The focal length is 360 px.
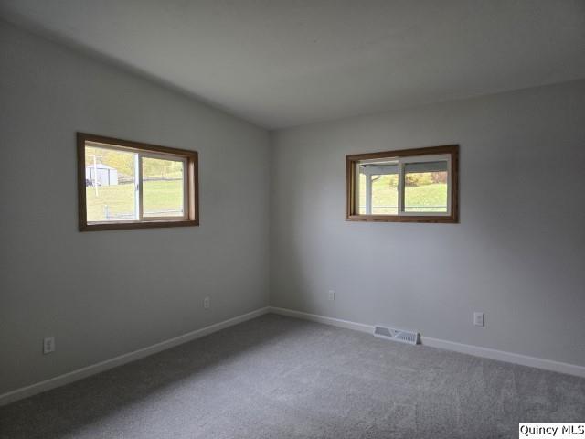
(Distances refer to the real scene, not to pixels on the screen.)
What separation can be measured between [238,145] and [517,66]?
2.89 m

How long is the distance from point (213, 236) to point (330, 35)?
2.47 meters

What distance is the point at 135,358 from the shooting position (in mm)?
3281

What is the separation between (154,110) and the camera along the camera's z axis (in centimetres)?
344

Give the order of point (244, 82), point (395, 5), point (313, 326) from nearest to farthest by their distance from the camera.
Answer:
point (395, 5)
point (244, 82)
point (313, 326)

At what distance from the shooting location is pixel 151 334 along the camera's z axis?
3.45 metres

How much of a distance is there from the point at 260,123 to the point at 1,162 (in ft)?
8.97

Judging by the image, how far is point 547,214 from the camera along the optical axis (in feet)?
9.98

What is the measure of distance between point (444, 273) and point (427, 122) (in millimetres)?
1519

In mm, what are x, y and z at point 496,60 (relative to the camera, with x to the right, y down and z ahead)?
(1527, -1185, 2686)

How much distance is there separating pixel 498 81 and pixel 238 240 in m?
3.11

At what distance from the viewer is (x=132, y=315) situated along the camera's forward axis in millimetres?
3279

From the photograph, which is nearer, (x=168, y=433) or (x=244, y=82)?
(x=168, y=433)

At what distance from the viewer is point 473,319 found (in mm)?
3379

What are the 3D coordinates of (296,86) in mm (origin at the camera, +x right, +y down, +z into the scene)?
(39, -1247, 3369)

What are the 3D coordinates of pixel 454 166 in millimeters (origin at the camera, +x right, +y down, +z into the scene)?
(1553, -503, 3439)

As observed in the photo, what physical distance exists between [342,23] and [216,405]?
2695 millimetres

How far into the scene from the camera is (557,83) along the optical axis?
118 inches

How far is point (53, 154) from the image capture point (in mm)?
2744

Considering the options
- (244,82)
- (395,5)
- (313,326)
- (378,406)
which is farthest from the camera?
(313,326)

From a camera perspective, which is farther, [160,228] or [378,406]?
[160,228]

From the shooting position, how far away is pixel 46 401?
2.54 metres

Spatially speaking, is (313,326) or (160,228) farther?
(313,326)
